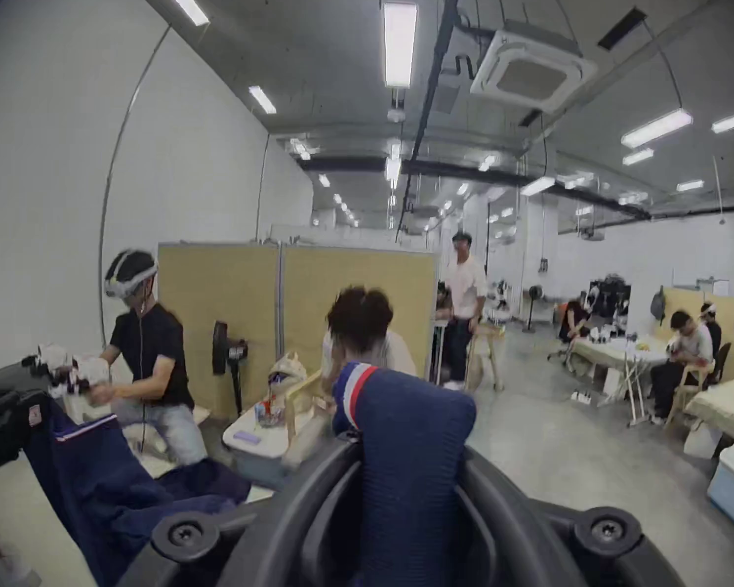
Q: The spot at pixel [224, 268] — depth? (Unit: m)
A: The depth of the spot at pixel [224, 268] is 1.764 m.
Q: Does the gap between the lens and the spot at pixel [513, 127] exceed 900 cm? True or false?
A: False
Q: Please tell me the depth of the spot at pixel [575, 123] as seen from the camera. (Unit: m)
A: In this image, the depth of the spot at pixel [575, 123] is roughly 4.405 m.
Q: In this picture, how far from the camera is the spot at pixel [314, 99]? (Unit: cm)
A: The spot at pixel [314, 99] has a depth from the camera of 551.7 cm.
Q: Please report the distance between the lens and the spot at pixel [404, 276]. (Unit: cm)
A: Looking through the camera, the spot at pixel [404, 276] is about 164.9 cm away.
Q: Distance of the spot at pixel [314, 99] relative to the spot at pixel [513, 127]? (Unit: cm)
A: The direct distance between the spot at pixel [513, 127] and the spot at pixel [314, 99] works out to 496.1 cm.
